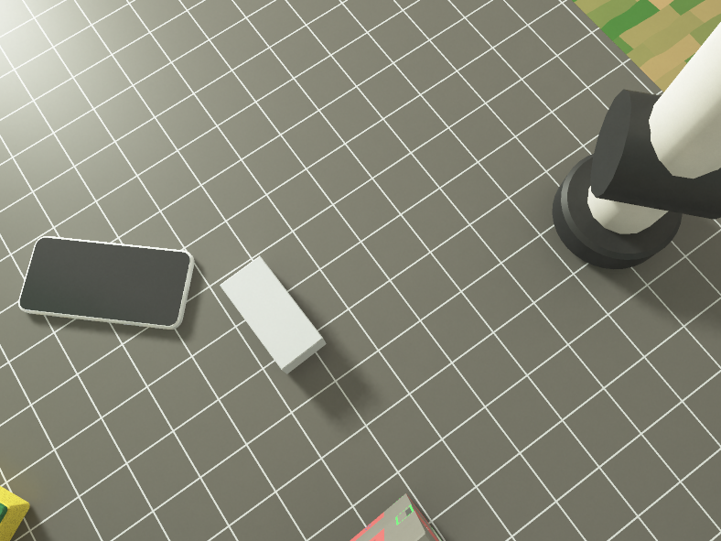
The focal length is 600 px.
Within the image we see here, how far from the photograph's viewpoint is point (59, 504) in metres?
0.48

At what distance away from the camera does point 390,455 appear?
1.571 ft

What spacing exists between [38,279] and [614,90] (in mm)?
554

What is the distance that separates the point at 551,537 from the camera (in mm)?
458

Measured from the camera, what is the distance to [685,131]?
0.35 metres

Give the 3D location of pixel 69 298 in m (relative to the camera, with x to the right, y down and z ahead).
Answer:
(-0.252, 0.025, 0.517)

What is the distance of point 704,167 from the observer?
370 mm

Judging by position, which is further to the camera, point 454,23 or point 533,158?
point 454,23

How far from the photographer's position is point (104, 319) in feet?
1.68

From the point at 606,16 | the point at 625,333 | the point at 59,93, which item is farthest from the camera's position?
the point at 606,16

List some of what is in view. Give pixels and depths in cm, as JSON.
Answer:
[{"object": "phone", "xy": [107, 282], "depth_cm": 52.0}, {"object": "box", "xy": [273, 315], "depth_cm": 48.5}]

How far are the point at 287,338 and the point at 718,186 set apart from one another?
1.061 feet

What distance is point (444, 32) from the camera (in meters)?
0.59

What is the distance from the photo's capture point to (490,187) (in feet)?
1.77

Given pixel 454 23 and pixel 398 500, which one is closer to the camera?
pixel 398 500

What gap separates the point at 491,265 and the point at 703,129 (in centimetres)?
21.2

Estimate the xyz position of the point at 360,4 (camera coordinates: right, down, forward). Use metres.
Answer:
(0.000, -0.270, 0.602)

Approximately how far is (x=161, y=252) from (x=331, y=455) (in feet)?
0.75
